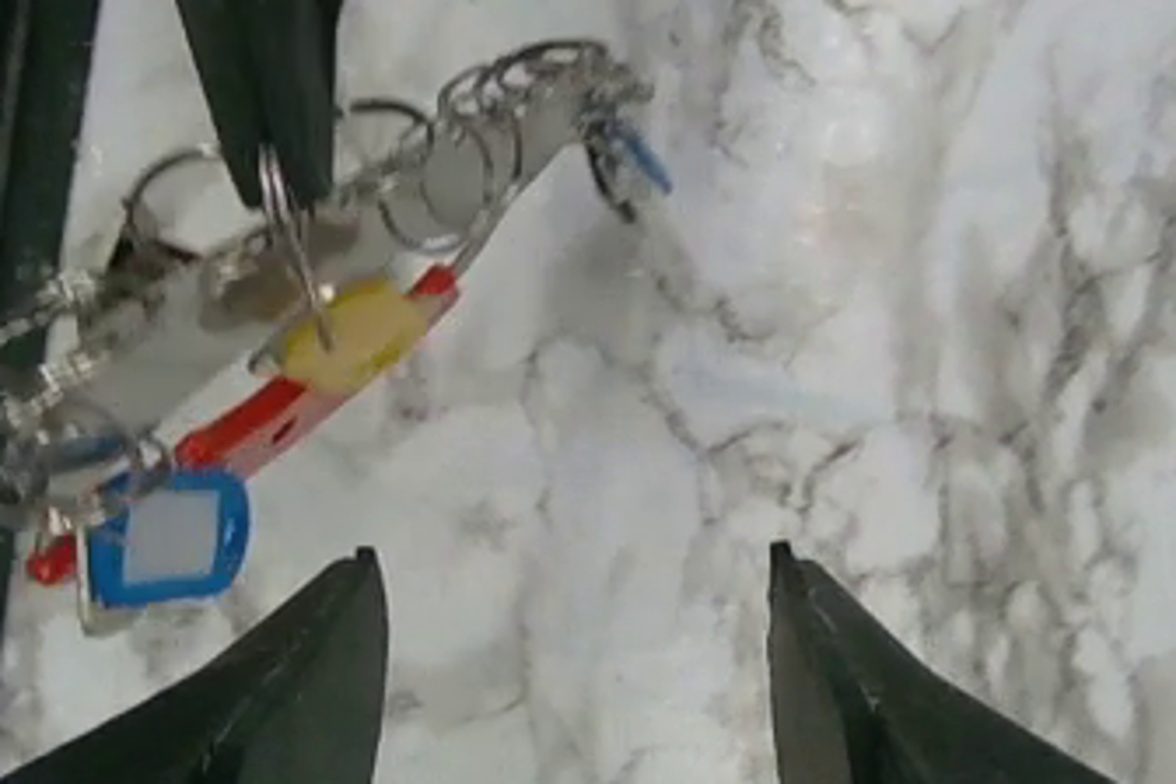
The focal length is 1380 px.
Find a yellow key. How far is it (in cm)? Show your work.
Position in the image: (379, 320)
Endpoints: (298, 382), (407, 295)
Apparent span = √((407 − 298)² + (382 − 295)²) = 139 px
Actual span ≈ 2.2 cm
Distance from the camera = focal length × actual span ÷ apparent span = 1380 × 2.2 ÷ 139 = 21.8 cm
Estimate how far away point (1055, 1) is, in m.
0.409
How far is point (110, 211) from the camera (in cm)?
41.6
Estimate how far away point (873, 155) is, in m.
0.410
